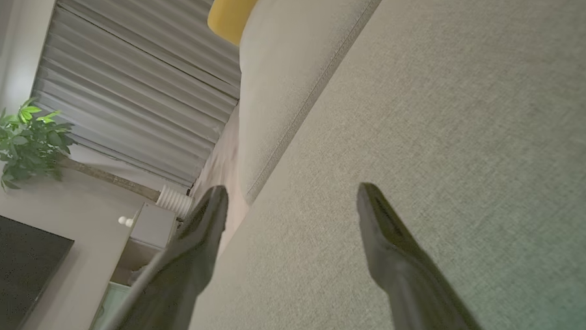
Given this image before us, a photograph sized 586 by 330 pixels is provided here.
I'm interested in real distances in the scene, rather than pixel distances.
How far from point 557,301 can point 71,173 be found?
4.04 meters

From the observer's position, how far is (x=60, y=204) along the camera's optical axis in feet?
9.73

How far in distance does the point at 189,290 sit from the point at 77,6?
4084 mm

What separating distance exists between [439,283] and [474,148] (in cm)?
12.0

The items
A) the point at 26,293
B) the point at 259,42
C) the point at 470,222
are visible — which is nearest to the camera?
the point at 470,222

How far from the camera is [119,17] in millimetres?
3239

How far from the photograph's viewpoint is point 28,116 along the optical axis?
2915mm

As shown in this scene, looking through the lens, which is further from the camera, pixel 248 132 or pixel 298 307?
pixel 248 132

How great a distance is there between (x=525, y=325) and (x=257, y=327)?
0.21 meters

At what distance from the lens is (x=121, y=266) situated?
2.78 m

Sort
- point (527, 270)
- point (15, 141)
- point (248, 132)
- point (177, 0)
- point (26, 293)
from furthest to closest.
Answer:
point (177, 0)
point (15, 141)
point (26, 293)
point (248, 132)
point (527, 270)

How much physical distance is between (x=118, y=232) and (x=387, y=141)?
340.1 cm

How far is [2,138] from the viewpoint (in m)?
2.78

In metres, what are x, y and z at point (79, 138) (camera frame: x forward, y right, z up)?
(3.733, -2.542, 0.309)

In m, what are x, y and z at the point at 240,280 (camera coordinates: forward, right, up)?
(0.354, -0.058, -0.129)

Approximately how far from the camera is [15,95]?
11.090 ft

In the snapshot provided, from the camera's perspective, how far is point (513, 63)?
16.7 centimetres

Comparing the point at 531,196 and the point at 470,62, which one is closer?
the point at 531,196

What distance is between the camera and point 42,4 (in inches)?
119.47

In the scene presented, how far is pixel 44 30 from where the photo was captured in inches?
123.56

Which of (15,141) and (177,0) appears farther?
(177,0)

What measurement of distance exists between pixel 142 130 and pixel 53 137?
98.4 cm

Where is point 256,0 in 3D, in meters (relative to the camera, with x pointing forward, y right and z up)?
(2.550, -0.291, 1.309)
